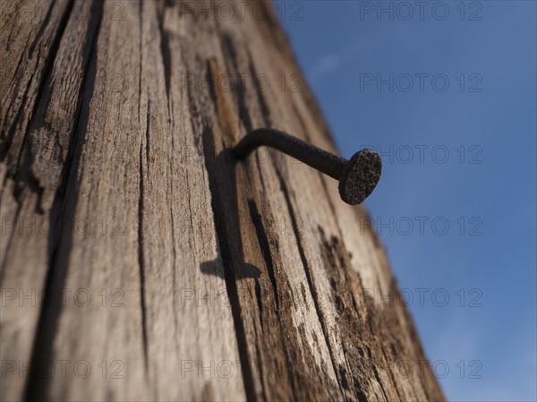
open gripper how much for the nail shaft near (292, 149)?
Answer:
0.3 centimeters.
